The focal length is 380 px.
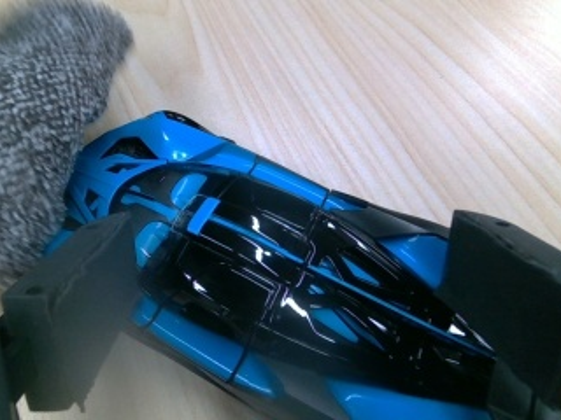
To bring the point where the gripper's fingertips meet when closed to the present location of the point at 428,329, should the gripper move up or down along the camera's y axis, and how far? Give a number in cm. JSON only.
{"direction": "down", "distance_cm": 2.0}

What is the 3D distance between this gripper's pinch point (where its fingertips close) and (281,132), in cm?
5.8

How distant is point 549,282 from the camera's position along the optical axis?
0.06 metres

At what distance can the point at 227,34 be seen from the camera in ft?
0.60

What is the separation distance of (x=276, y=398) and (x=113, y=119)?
12.9cm

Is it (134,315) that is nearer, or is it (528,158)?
(134,315)

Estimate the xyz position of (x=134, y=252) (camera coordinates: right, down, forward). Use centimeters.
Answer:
(-3.2, 0.9, 8.1)

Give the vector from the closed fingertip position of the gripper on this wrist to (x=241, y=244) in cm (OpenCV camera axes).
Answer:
(-1.1, 0.2, -2.3)

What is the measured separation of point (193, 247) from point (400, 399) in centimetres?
5.7

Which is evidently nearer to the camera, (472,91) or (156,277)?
(156,277)

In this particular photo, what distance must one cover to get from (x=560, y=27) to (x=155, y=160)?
0.670 feet

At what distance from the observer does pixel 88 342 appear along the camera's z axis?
6.4cm

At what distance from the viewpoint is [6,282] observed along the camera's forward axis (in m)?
0.09

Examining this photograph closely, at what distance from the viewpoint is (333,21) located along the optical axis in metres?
0.19

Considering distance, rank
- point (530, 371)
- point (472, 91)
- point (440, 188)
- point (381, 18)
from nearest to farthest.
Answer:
point (530, 371)
point (440, 188)
point (472, 91)
point (381, 18)

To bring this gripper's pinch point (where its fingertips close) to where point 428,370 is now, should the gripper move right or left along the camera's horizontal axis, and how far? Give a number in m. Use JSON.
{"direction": "right", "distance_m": 0.031}

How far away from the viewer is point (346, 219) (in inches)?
3.99

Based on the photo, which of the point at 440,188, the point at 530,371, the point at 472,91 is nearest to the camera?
the point at 530,371

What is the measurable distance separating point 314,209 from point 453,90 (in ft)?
0.35

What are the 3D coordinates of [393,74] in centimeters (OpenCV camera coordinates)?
(5.0, -6.1, 17.4)

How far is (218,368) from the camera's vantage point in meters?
0.09

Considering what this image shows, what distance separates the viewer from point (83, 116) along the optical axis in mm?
109

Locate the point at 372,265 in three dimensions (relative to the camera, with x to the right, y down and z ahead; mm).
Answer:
(22, 14, 95)

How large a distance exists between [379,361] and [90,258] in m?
0.06

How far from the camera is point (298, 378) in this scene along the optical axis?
0.08m
